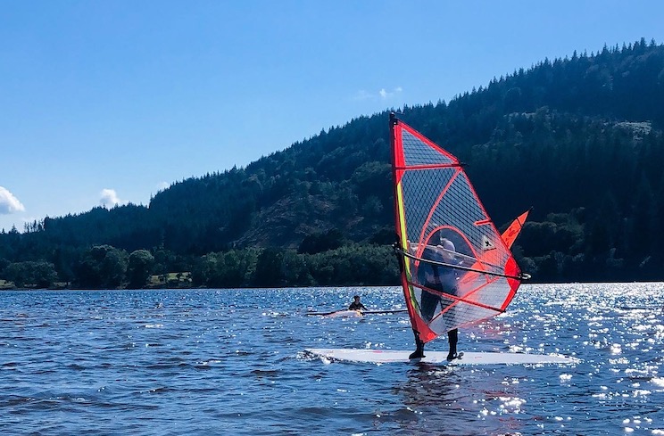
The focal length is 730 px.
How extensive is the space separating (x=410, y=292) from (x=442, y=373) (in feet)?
9.57

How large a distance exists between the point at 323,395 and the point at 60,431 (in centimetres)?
725

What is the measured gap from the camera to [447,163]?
24734 millimetres

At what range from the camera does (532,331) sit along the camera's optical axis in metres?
42.3

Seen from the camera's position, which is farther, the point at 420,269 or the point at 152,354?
the point at 152,354

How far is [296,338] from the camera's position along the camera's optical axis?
39031 mm

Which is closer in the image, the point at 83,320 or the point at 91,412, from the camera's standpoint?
the point at 91,412

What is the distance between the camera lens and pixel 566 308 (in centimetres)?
6819

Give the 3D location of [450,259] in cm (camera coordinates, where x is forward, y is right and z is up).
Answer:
(2492, 406, -144)

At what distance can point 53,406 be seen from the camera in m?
19.5

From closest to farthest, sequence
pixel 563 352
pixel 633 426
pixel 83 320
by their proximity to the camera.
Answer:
1. pixel 633 426
2. pixel 563 352
3. pixel 83 320

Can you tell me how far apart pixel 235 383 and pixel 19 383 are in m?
7.01

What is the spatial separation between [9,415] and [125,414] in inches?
116

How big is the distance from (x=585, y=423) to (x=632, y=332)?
82.3 ft

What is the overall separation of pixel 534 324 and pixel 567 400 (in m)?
29.6

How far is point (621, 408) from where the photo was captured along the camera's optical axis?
59.7 ft

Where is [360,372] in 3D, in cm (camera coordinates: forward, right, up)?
(2506, 97, -534)

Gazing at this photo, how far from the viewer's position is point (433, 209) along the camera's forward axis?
82.3 ft

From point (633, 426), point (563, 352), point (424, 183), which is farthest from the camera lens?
point (563, 352)

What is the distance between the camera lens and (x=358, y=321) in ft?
172

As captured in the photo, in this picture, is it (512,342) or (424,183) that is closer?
(424,183)

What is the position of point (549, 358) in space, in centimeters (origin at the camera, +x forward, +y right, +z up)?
(2714, 814, -528)

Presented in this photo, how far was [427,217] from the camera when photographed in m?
25.0
